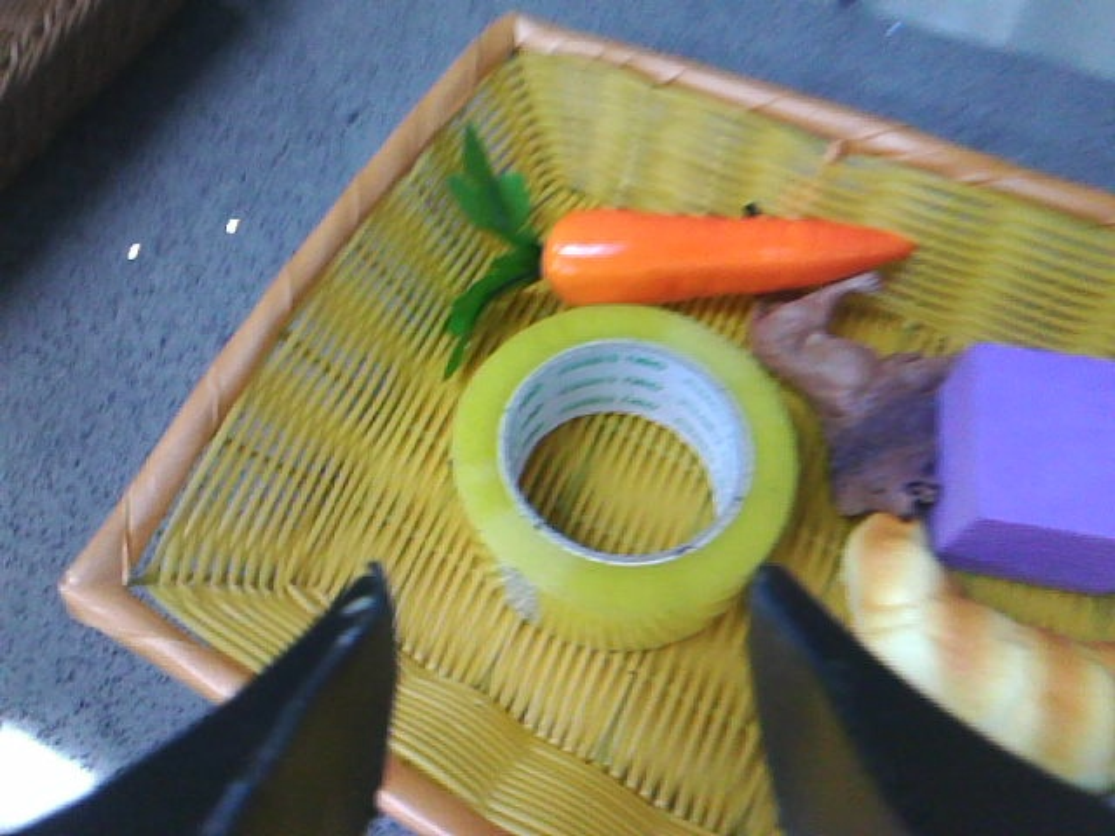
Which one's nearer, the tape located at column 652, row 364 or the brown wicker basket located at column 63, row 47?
the tape
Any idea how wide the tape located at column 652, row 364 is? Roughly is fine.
4 inches
